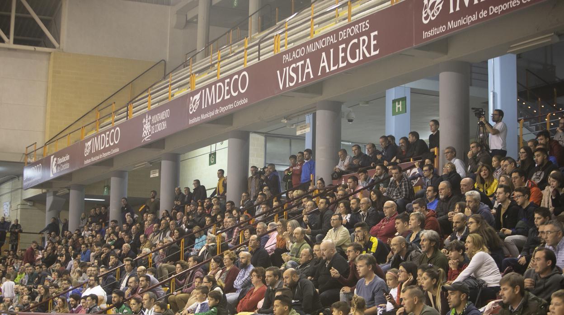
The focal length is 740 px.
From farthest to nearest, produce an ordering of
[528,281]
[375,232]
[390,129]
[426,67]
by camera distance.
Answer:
[390,129] → [426,67] → [375,232] → [528,281]

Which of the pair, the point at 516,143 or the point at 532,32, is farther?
the point at 516,143

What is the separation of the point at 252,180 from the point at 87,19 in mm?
14953

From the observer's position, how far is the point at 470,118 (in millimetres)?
21938

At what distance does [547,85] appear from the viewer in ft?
68.7

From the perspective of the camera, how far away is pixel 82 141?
23375 mm

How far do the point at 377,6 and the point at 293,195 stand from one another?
3814mm

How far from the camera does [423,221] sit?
884 cm

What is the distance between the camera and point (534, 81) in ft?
70.1

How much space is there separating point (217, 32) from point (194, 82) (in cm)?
1228

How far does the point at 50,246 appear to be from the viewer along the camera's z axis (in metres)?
23.3

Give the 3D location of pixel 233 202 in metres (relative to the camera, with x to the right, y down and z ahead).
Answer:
(-1.06, 0.99, 16.09)

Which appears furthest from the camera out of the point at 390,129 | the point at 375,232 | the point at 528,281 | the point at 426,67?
the point at 390,129

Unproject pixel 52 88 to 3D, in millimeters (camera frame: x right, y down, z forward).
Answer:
(-8834, -2672, 28359)

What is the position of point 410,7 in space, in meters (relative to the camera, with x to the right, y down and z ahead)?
(1.96, -2.29, 11.25)

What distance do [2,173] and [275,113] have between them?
18479mm

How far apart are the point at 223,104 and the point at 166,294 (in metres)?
5.56

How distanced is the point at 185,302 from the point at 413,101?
1058cm

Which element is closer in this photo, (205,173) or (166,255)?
(166,255)

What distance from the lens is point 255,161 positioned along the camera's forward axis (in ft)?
80.7

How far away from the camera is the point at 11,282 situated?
19141mm

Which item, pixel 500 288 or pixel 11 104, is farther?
pixel 11 104

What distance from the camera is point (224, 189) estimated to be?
736 inches
